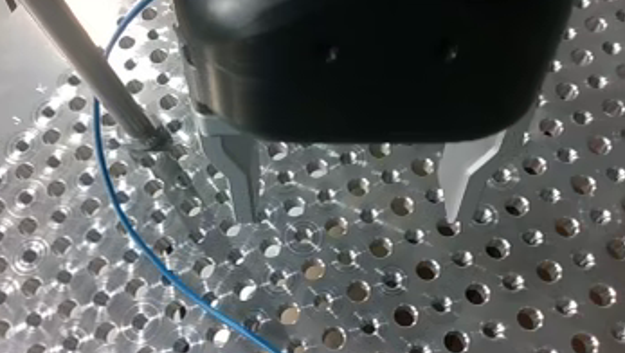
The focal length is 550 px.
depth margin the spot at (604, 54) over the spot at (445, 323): 4.2 cm
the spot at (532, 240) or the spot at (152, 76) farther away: The spot at (152, 76)
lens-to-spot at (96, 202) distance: 24.1 cm
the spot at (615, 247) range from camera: 21.3 cm
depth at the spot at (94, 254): 23.1 cm
